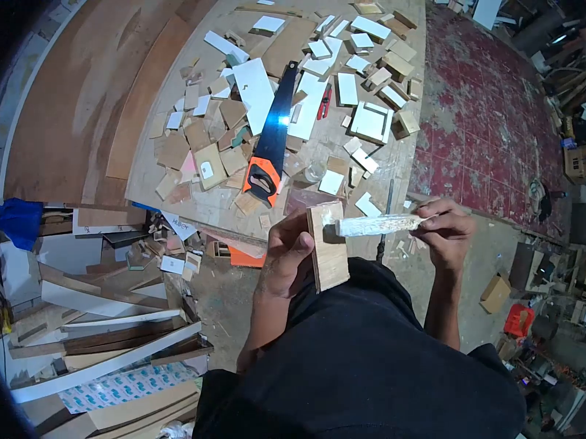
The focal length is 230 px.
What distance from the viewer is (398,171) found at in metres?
0.756

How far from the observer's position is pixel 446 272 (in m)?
0.280

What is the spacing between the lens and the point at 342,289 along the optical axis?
0.386 meters

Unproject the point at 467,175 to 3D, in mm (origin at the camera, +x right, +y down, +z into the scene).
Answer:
(1317, -352, 1317)

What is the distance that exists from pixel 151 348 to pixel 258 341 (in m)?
1.431

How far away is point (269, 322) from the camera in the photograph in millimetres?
321

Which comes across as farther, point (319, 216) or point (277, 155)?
point (277, 155)

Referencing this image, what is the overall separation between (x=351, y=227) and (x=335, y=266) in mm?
55

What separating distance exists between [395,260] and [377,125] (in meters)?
1.065

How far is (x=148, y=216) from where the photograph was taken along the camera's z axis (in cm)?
151.5

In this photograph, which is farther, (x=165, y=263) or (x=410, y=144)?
(x=165, y=263)

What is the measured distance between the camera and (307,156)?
761mm

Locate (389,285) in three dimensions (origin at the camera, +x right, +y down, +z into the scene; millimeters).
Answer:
(194, 135, 416)

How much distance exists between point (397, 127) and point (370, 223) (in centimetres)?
70.2

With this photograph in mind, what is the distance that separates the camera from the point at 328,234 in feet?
0.816

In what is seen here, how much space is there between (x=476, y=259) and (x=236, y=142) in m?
1.987

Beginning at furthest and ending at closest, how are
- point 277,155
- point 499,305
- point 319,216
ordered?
point 499,305 > point 277,155 > point 319,216

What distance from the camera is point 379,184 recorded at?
75.4 cm

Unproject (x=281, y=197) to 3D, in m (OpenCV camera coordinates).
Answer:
(-0.040, -0.074, 0.767)

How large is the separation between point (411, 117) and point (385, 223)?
2.270 feet

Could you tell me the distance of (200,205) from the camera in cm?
78.3

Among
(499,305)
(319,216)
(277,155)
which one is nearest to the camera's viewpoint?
(319,216)
